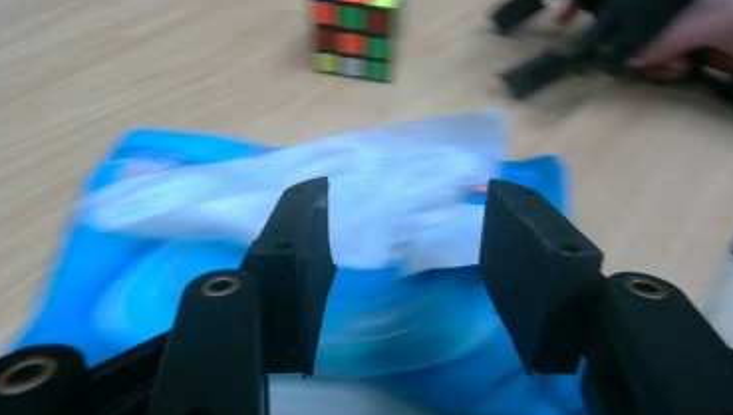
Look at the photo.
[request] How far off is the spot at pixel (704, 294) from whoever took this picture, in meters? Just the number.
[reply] 0.217
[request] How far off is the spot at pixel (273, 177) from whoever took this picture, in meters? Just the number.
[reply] 0.245
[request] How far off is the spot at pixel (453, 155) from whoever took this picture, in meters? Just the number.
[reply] 0.256
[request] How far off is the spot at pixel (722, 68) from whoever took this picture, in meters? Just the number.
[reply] 0.292
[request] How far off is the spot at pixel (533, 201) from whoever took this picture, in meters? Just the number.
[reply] 0.091
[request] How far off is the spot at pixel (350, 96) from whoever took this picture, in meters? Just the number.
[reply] 0.301
